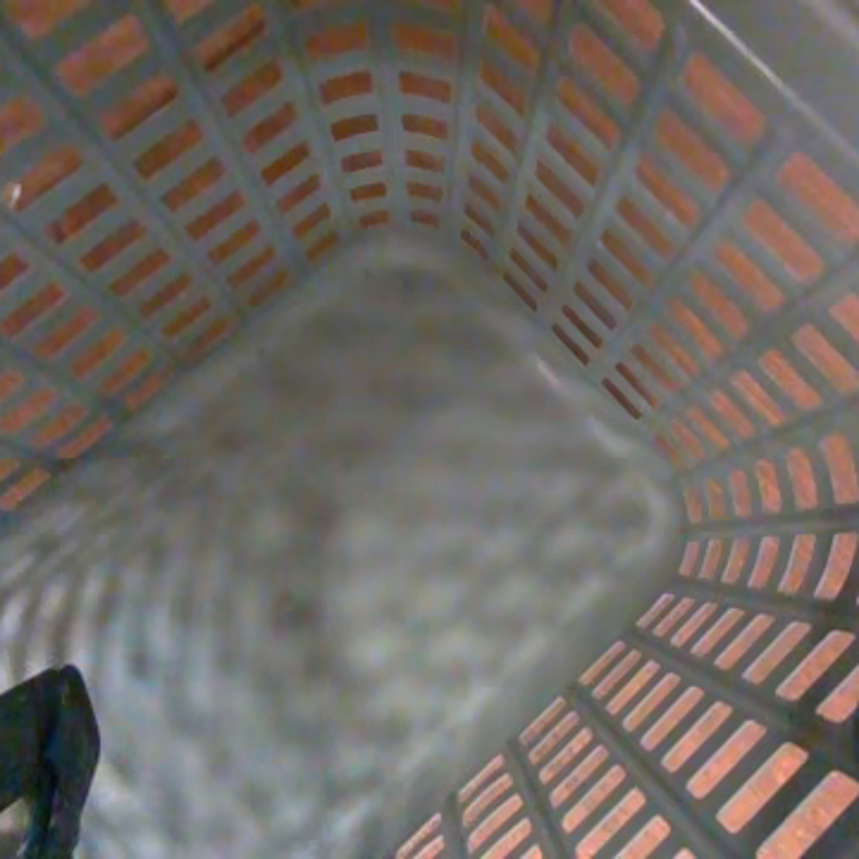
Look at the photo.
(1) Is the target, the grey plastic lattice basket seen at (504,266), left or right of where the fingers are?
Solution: right
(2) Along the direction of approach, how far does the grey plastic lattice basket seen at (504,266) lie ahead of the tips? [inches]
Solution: 12.1 in
